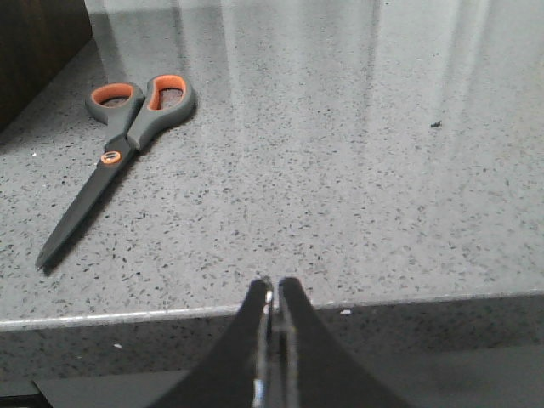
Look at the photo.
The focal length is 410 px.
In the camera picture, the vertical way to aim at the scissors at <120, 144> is up.
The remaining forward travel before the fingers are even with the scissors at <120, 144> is 15.0 cm.
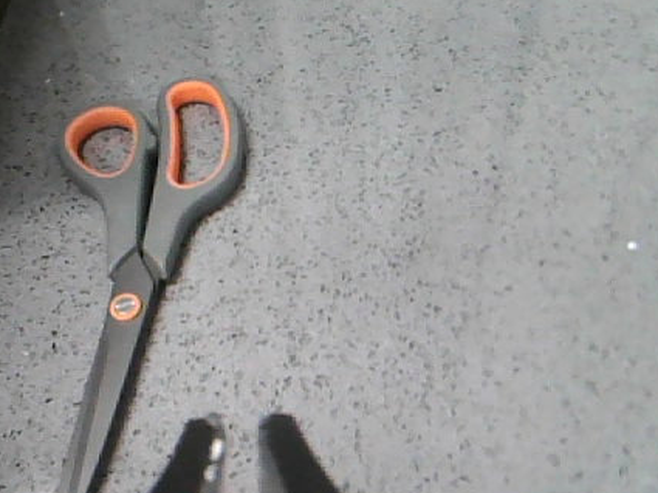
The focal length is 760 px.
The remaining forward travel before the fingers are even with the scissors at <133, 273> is 15.5 cm.
